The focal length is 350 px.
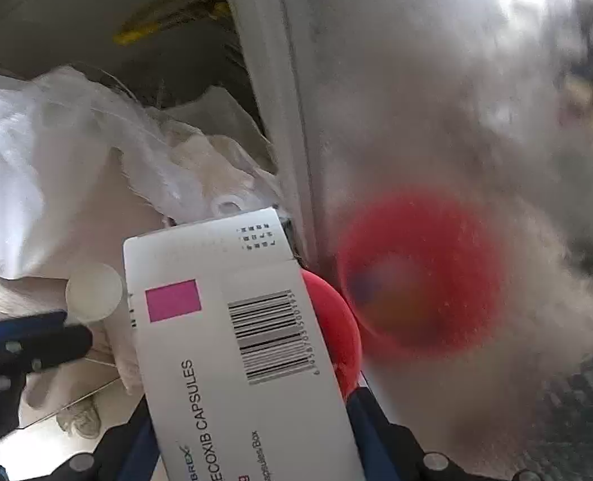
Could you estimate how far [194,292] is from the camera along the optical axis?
0.340 ft

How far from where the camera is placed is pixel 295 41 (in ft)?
0.51

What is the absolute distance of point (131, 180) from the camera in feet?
1.01

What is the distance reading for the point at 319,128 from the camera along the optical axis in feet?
0.67

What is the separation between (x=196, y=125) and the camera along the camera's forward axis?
1.148ft

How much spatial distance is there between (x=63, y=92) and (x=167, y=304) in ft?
0.74

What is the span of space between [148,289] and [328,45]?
126 millimetres

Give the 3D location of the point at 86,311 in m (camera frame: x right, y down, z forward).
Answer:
(-0.107, 0.033, 0.149)

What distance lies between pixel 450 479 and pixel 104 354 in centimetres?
55.1

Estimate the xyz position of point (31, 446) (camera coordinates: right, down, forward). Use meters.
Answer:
(-0.624, 0.458, 0.512)

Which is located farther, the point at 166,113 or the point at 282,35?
the point at 166,113

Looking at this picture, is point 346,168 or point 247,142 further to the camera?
point 247,142

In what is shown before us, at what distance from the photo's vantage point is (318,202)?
0.949ft

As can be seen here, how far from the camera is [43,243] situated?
10.27 inches

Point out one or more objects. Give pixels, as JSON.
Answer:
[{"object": "red bin", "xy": [333, 327]}]

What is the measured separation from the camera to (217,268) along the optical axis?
0.356 ft

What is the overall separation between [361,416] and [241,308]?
50 mm

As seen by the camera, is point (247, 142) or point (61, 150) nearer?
point (61, 150)
